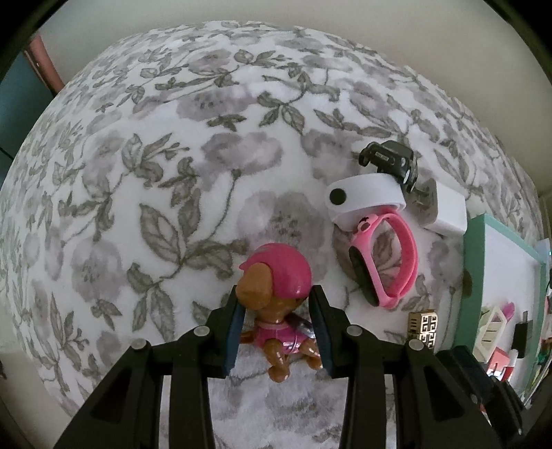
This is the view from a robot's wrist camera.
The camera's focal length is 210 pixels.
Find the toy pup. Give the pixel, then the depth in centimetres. (276, 304), 9.5 centimetres
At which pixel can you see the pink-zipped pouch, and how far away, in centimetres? I don't see the pink-zipped pouch anywhere in the frame.
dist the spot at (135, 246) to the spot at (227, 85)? Straight line: 18.9 centimetres.
